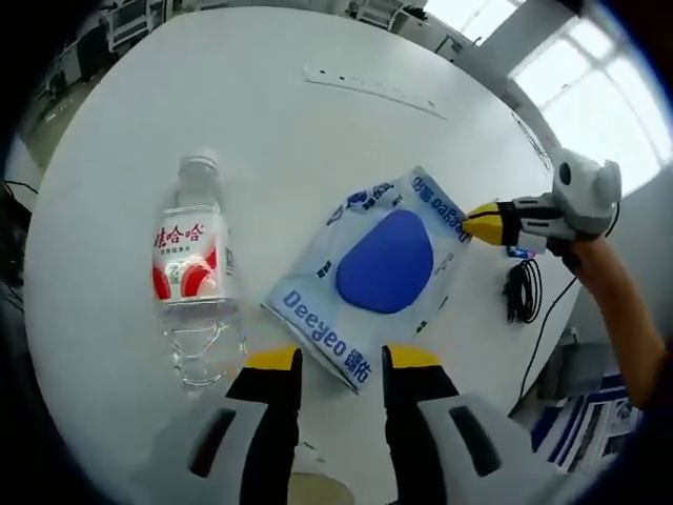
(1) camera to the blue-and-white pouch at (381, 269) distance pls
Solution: 185mm
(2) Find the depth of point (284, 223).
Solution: 177mm
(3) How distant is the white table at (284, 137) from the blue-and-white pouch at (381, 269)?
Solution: 163mm
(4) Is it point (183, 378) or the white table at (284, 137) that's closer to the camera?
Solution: point (183, 378)
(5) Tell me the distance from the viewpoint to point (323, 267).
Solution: 171mm
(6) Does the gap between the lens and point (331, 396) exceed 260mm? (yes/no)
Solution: no
